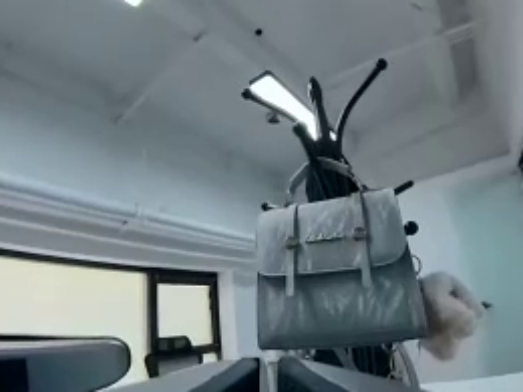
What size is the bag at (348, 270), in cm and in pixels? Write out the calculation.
Real size ~ 18.5 cm
Opposite edges: (258, 279), (412, 264)
Size in pixels = sqrt((412 - 258)**2 + (279 - 264)**2) = 155 px
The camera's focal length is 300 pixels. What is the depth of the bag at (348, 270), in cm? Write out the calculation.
Distance = focal length * real size / size in pixels = 300 * 18.5 / 155 = 35.8 cm
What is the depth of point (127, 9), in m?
1.807
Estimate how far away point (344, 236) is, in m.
0.354
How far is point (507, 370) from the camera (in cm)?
225.7
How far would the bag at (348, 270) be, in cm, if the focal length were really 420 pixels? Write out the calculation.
Distance = focal length * real size / size in pixels = 420 * 18.5 / 155 = 50.1 cm
